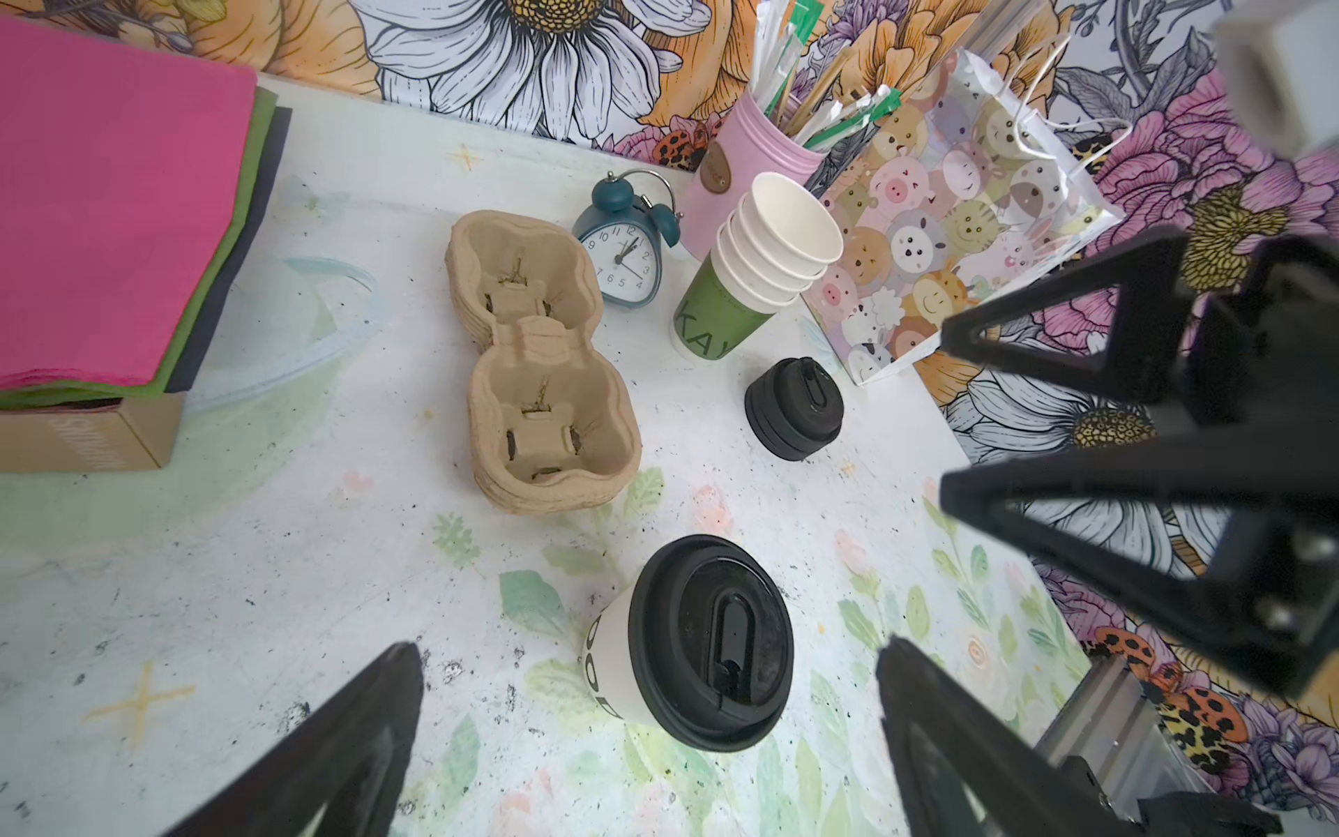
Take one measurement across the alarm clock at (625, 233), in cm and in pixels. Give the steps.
Real size ≈ 7.4 cm
Edge pixels: (581, 215), (660, 248)
Size in the image = √((660 − 581)² + (248 − 215)²) = 86 px
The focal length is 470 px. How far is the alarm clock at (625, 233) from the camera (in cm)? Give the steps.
Depth = focal length × real size ÷ size in the image = 470 × 7.4 ÷ 86 = 40.4 cm
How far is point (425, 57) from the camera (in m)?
0.449
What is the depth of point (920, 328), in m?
0.519
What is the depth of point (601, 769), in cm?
27.4
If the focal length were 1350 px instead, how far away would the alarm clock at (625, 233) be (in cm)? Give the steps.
Depth = focal length × real size ÷ size in the image = 1350 × 7.4 ÷ 86 = 116.2 cm
